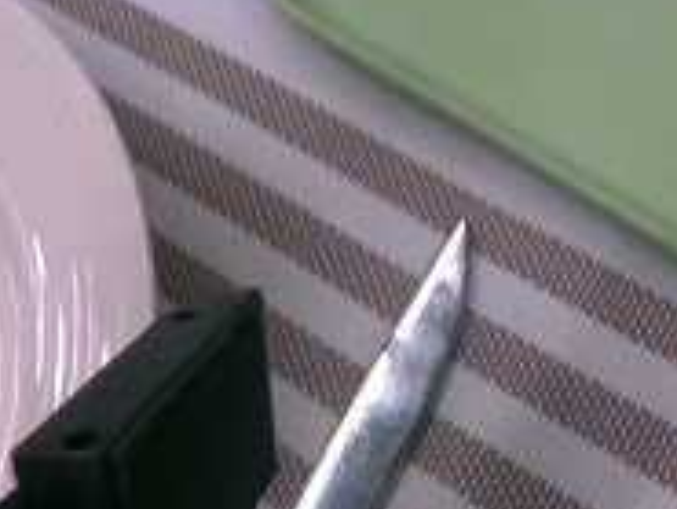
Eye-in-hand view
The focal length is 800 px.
**Question:** the knife located at (356, 444) further than 74 mm from cam
**Answer:** Yes

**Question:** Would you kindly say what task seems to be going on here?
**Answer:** Handling tableware, possibly a knife

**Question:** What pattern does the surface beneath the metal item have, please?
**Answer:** Brown and whitish stripes

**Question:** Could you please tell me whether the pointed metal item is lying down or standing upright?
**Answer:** It is lying down.

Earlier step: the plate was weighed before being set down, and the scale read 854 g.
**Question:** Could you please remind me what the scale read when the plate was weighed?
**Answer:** The scale read 854 g.

**Question:** Compute the norm of the vector from the striped placemat located at (605, 477) to the knife located at (356, 444). Use a full sentence.
**Answer:** The distance separating the striped placemat located at (605, 477) and the knife located at (356, 444) is roughly 54 mm.

**Question:** camera to the striped placemat located at (605, 477) longer than camera to pixel (338, 371)?
**Answer:** No

